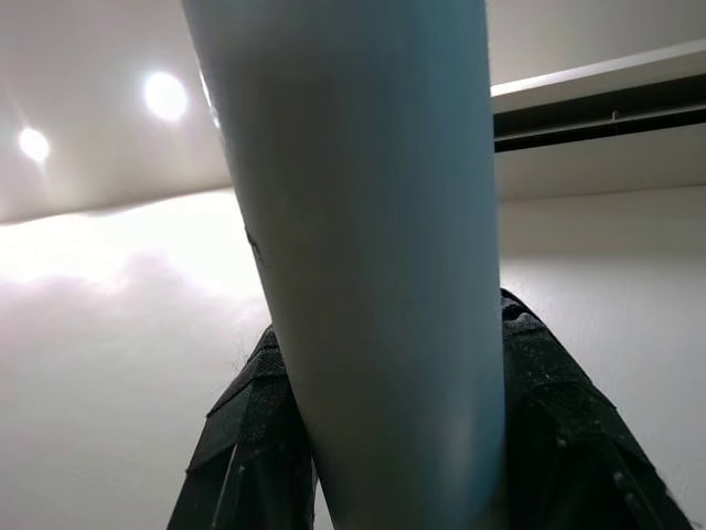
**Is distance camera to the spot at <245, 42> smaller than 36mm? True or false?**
false

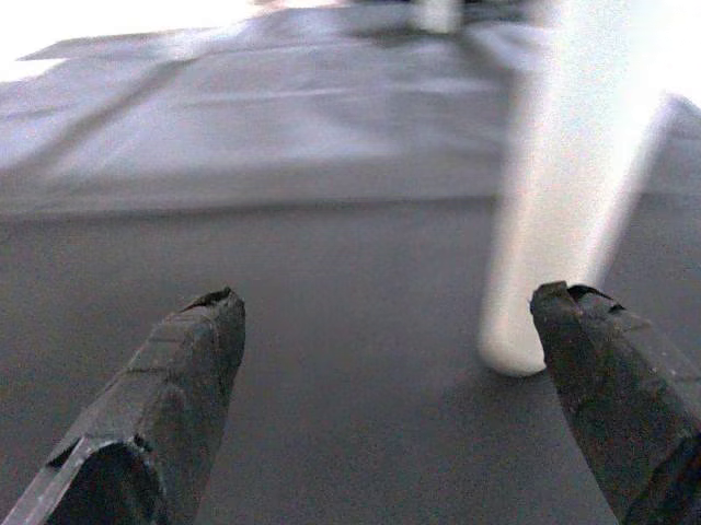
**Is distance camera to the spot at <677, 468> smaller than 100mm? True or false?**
true

